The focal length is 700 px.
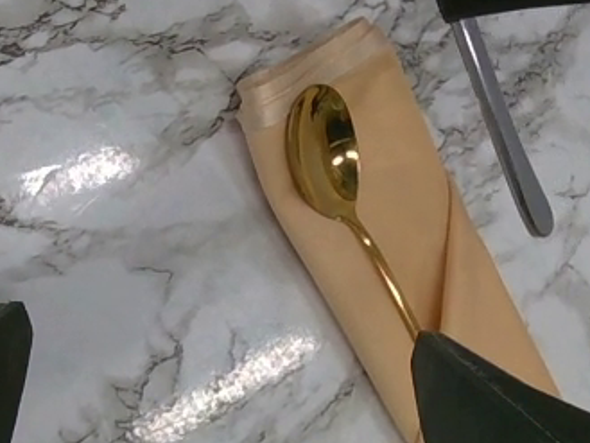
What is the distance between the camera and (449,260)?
0.314m

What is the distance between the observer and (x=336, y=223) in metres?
0.290

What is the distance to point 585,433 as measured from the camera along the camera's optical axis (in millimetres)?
90

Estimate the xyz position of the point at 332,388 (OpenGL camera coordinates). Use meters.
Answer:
(0.016, -0.071, -0.297)

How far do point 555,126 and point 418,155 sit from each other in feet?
0.391

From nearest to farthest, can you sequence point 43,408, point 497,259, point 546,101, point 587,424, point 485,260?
point 587,424 < point 43,408 < point 485,260 < point 497,259 < point 546,101

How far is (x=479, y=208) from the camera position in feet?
1.167

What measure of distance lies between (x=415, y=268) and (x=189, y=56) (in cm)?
13.2

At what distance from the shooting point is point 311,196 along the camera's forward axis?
0.281m

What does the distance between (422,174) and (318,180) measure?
5.7 cm

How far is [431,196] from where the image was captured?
12.42 inches

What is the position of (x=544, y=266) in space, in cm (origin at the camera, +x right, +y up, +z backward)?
(13.0, -2.4, -37.5)

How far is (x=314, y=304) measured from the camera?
0.978ft

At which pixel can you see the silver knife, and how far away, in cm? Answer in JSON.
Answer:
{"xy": [501, 119], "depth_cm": 27.1}

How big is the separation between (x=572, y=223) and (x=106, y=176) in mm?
258

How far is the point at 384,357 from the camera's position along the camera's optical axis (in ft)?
0.974

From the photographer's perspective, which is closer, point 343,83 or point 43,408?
point 43,408

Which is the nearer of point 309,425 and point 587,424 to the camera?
point 587,424
